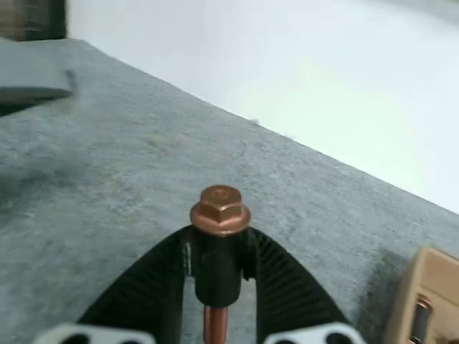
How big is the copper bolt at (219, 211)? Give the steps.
Actual size ~ 1.9 cm
Edge pixels: (193, 224), (241, 201)
Size in the image = sqrt((241 - 193)**2 + (224 - 201)**2) = 53 px
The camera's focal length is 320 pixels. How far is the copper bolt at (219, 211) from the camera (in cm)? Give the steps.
Distance from the camera = focal length * actual size / size in the image = 320 * 1.9 / 53 = 11.5 cm
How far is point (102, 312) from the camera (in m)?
0.078
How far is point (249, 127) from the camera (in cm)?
49.2
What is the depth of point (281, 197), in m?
0.361
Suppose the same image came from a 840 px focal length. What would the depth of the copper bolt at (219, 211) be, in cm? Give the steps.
Distance from the camera = focal length * actual size / size in the image = 840 * 1.9 / 53 = 30.1 cm
